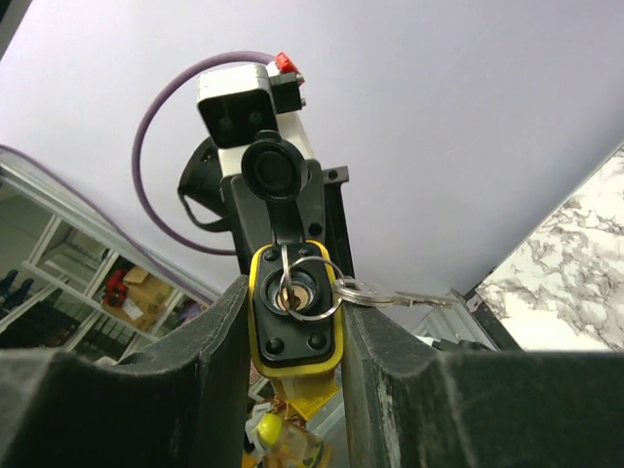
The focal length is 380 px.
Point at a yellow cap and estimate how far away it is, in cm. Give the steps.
Location: (269, 426)
Opposite edges: (258, 423), (278, 435)
Span in pixels = sqrt((278 - 258)**2 + (435 - 423)**2) = 23 px
Actual span ~ 4.7 cm
Distance from the camera = focal length * actual span / span in pixels = 380 * 4.7 / 23 = 77.7 cm
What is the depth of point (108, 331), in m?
2.470
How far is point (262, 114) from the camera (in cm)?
23.2
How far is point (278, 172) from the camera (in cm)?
13.2
